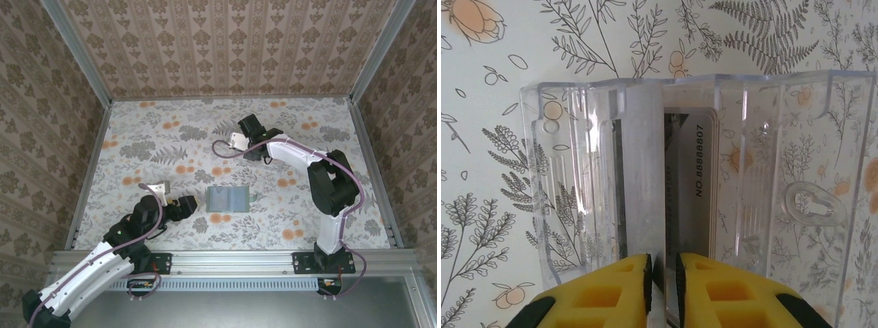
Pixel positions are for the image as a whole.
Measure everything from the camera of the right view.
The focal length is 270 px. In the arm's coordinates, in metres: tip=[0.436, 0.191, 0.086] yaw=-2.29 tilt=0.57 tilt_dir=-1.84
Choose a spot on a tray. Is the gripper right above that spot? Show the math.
Tray: pixel (564, 137)
Going straight down, the gripper lands at: (665, 265)
Error right in the image ≈ -0.018 m
Error up in the image ≈ 0.040 m
Image right, in the arm's axes = (cos(yaw), sin(yaw)) = (cos(-2.29), sin(-2.29)) = (-0.659, -0.752)
Image up, in the arm's axes = (-sin(yaw), cos(yaw)) = (0.752, -0.659)
Move = error right · image right + error up · image up = -0.018 · (-0.659, -0.752) + 0.040 · (0.752, -0.659) = (0.042, -0.013) m
New position = tip + move = (0.436, 0.191) + (0.042, -0.013) = (0.478, 0.178) m
Length of the move = √(0.042² + (-0.013)²) = 0.044 m
Lined up (within 0.02 m)? 0.044 ≥ 0.02, so no
